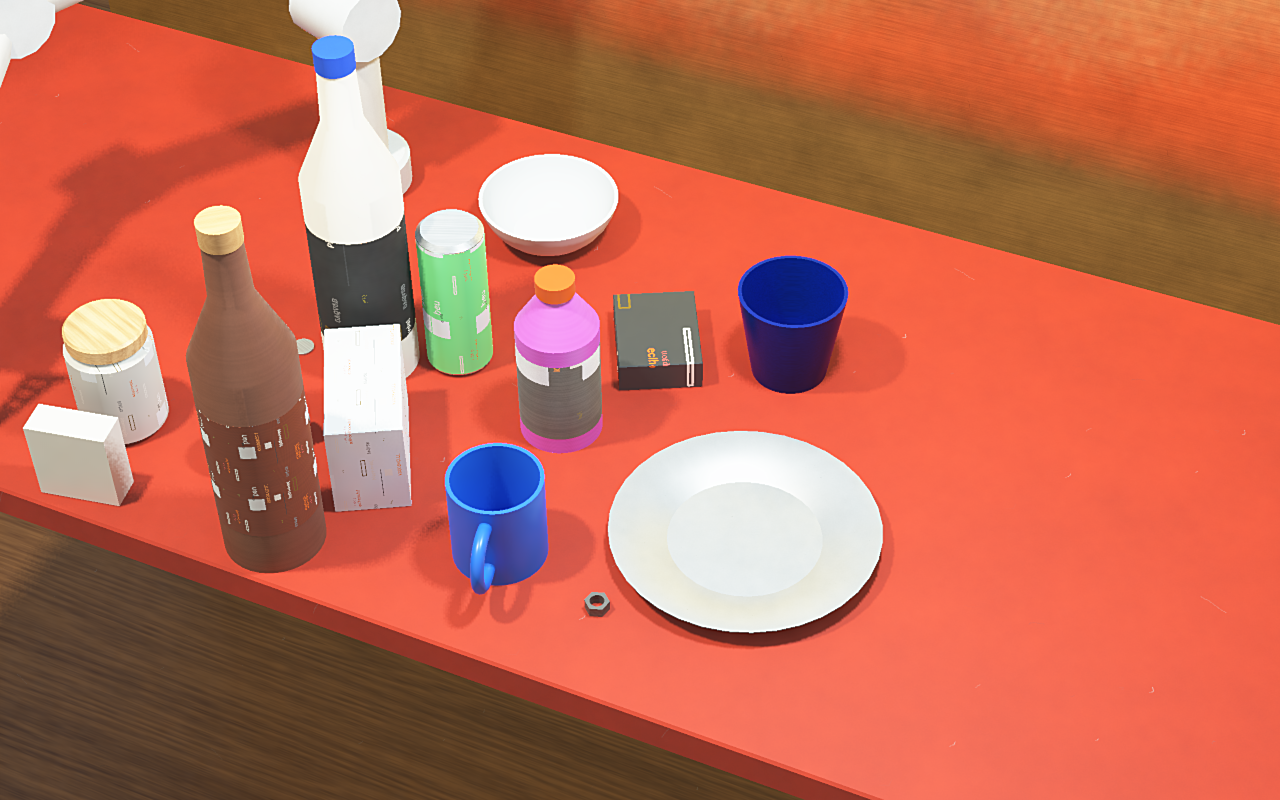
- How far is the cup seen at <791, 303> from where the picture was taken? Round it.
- ~1.7 m.
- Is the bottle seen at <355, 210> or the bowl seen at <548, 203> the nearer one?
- The bottle.
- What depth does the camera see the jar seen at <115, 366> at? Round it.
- ~1.6 m.
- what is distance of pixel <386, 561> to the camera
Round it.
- ~1.6 m.
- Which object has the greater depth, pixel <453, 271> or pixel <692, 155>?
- Pixel <692, 155>.
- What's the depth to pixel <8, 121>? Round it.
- ~2.0 m.
